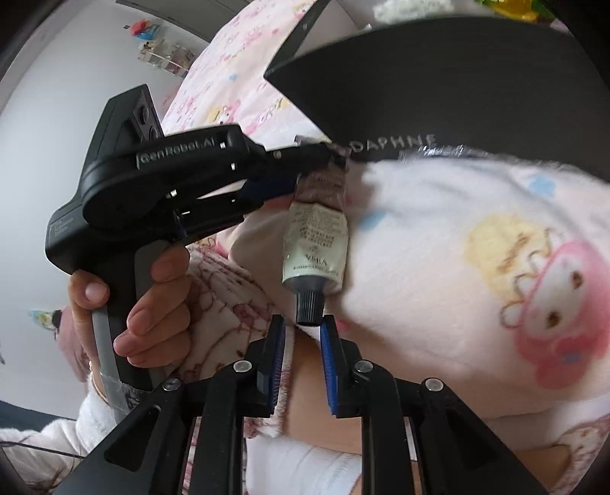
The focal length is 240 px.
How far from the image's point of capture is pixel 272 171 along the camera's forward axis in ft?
0.403

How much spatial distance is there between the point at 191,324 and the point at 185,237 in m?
0.058

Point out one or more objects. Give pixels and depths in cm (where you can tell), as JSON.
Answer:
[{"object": "black cap", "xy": [310, 305], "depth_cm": 12.1}, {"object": "white wall", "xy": [57, 114]}]

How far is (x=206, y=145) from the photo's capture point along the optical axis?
0.084 m

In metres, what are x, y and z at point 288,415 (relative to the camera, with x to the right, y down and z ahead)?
(-0.009, 0.106, 0.134)

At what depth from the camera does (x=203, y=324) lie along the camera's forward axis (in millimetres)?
141

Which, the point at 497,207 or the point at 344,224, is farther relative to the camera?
the point at 344,224

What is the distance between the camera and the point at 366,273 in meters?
0.121

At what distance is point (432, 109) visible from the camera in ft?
0.336

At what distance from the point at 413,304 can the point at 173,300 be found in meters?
0.123

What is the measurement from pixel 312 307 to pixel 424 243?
0.065 meters

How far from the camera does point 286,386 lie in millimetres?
141

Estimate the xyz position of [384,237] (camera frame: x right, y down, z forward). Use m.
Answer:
(0.044, -0.011, 0.120)

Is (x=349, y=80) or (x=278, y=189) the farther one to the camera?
(x=278, y=189)

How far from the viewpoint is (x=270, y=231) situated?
0.190 m

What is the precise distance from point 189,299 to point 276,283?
0.218 feet

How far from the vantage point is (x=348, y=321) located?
0.423 ft

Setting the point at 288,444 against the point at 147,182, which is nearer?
the point at 147,182
